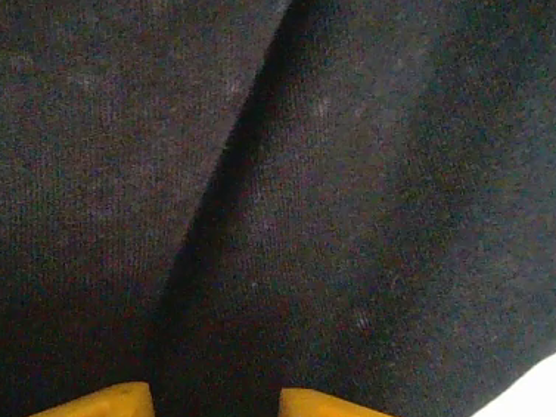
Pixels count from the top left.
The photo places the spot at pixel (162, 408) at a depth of 8.8 cm.
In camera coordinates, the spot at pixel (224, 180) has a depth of 8.9 cm.
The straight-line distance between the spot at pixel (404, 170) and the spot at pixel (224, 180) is 3.0 cm.
